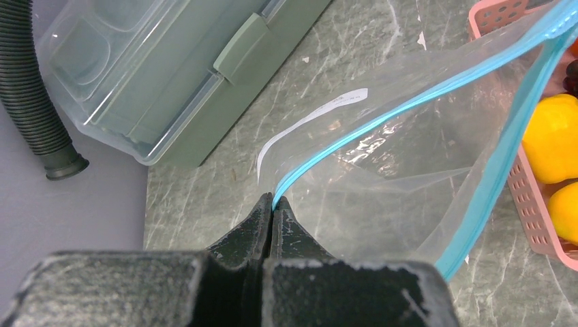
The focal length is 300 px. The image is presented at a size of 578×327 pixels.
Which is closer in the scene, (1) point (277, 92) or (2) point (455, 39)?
(2) point (455, 39)

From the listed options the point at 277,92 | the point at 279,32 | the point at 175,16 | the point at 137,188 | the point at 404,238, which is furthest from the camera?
the point at 137,188

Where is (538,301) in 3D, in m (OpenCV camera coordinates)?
(0.276, 0.150, 0.321)

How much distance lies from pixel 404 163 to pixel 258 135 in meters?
0.232

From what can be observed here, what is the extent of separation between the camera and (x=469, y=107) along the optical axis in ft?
1.226

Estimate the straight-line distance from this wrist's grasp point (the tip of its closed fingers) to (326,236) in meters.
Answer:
0.285

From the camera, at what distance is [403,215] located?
0.387m

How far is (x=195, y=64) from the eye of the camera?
386 millimetres

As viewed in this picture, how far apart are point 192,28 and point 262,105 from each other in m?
0.175

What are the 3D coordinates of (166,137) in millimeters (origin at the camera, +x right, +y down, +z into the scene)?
(-167, -38, 404)

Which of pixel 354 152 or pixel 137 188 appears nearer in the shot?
pixel 354 152

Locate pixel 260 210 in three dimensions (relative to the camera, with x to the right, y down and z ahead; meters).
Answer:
(-0.011, 0.018, 0.116)

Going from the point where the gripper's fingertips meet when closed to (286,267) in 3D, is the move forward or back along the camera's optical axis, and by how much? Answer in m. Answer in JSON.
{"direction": "back", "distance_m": 0.116}

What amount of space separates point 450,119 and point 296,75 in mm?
243

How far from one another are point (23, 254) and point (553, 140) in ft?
2.085

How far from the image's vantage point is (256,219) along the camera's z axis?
0.350 feet

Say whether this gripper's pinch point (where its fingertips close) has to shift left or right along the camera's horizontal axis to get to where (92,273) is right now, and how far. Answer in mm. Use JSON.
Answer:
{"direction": "left", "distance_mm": 16}

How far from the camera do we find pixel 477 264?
34.8 cm

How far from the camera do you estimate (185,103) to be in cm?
40.7

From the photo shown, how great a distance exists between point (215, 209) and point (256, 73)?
229 mm

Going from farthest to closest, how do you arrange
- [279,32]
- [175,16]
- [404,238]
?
[279,32] > [404,238] > [175,16]

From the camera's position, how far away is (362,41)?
0.464 metres

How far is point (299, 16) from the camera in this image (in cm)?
44.9

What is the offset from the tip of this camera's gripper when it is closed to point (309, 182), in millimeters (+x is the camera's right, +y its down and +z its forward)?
(38, 7, 287)

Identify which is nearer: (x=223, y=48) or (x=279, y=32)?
(x=223, y=48)

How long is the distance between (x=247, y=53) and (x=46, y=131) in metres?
0.277

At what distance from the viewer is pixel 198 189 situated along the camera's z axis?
1.665ft
